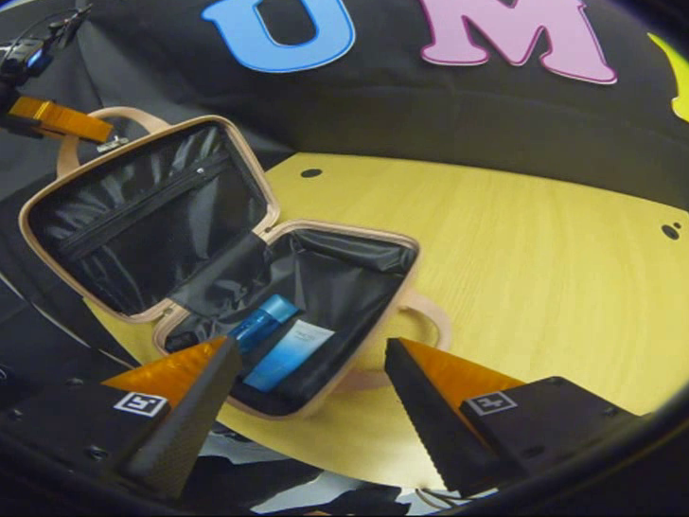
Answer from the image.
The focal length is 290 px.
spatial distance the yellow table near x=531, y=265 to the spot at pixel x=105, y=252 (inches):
24.0
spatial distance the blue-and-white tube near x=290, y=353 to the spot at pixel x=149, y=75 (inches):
28.2
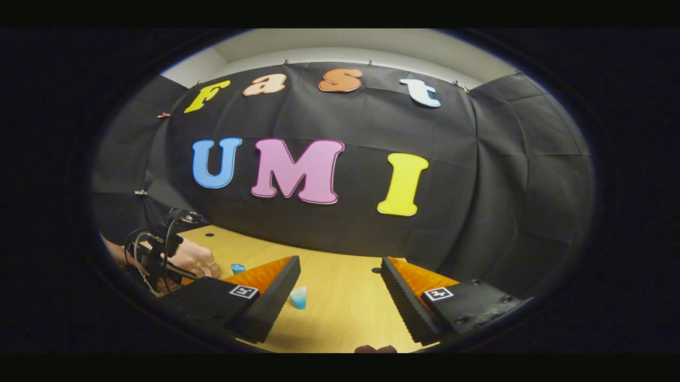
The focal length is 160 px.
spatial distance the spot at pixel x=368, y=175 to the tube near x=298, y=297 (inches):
20.3
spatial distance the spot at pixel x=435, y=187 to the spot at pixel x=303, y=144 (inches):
22.5
